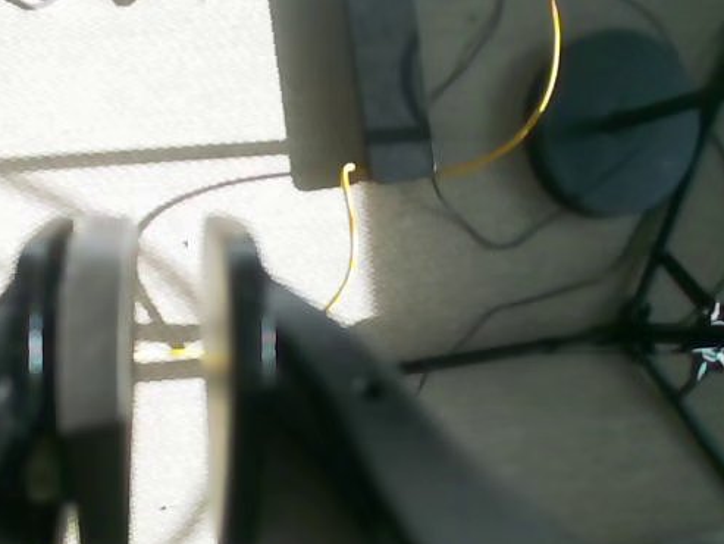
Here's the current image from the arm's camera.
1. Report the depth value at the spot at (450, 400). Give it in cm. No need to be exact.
107 centimetres.
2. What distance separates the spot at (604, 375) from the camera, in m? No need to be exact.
1.15 metres.
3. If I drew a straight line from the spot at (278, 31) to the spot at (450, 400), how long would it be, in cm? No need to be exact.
50 centimetres.
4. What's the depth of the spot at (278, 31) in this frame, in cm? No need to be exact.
99 centimetres.
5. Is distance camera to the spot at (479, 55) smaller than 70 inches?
Yes.
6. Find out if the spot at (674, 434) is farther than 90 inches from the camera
No.
